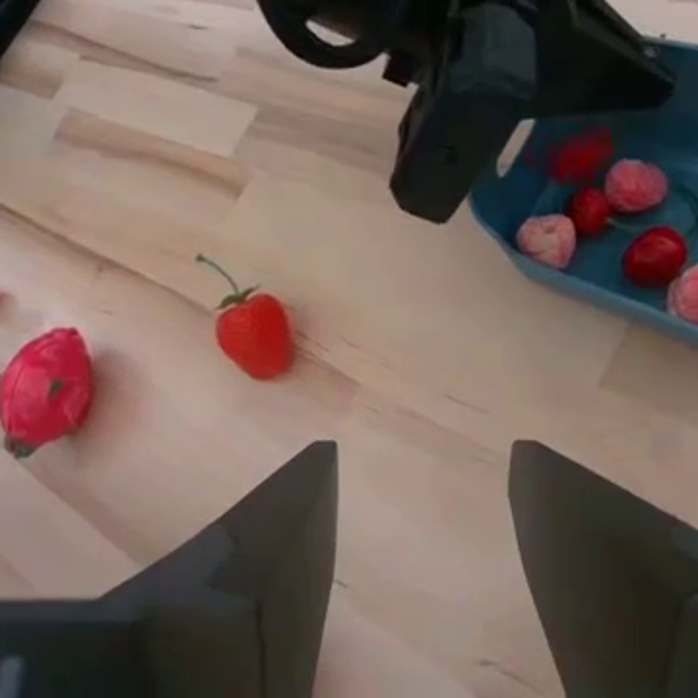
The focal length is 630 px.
Operator: Is the small red fruit located at 251,326 right of the gripper or left of it? Tell me briefly.
Robot: Confirmed: left.
Operator: how far in front of the tool tip is the small red fruit located at 251,326, along the approach
(in centimeters) Answer in a sentence.
Robot: That'd be 20.6 cm.
